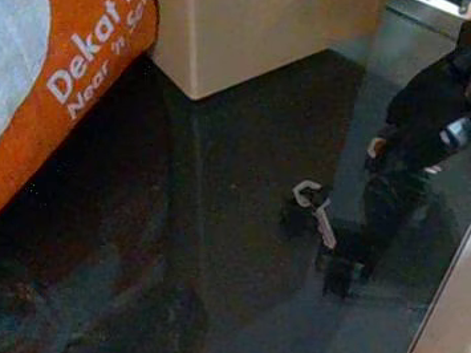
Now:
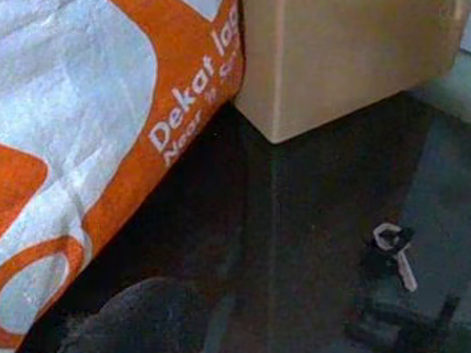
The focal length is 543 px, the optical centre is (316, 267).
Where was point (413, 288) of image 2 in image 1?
[332, 245]
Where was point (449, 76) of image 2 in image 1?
[376, 34]
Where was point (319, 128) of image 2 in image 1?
[241, 84]
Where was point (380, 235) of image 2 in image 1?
[300, 193]
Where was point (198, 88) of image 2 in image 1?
[102, 35]
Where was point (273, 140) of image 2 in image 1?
[193, 96]
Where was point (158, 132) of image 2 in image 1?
[58, 81]
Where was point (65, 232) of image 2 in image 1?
out of view
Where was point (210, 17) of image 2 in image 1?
out of view
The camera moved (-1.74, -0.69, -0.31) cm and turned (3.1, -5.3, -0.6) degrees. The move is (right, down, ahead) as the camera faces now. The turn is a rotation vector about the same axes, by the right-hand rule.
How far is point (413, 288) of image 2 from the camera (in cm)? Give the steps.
In image 1: (332, 245)
Lens distortion: small
With the camera's turn undone = (332, 245) rotated by (-3.1, 5.3, 0.6) degrees = (383, 275)
Shift in x = 383 - 413 = -30 px
Pixels from centre = 383 - 316 = 67 px
Depth = (focal length · move right - pixels from centre · move ahead) / shift = (543 · (-1.74) - 67 · (-0.31)) / (-30) = (-944.82 - (-20.77)) / (-30) = -924.05 / (-30) = 30.8 cm
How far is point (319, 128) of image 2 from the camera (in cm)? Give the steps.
In image 1: (241, 84)
Lens distortion: small
With the camera's turn undone = (241, 84) rotated by (-3.1, 5.3, 0.6) degrees = (294, 117)
Shift in x = 294 - 319 = -25 px
Pixels from centre = 294 - 316 = -22 px
Depth = (focal length · move right - pixels from centre · move ahead) / shift = (543 · (-1.74) - (-22) · (-0.31)) / (-25) = (-944.82 - 6.82) / (-25) = -951.64 / (-25) = 38.1 cm
